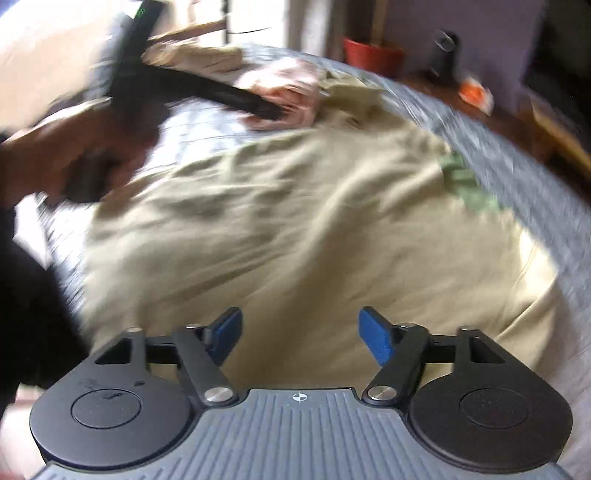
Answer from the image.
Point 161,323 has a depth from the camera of 185 millimeters.
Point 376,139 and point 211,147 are 202 millimeters apart.
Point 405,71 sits 941 millimeters from the camera.
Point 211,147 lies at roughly 305 millimeters from the camera.
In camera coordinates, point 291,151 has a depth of 296 millimeters.
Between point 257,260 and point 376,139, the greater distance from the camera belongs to point 376,139.
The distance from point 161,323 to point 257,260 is 91 millimeters.
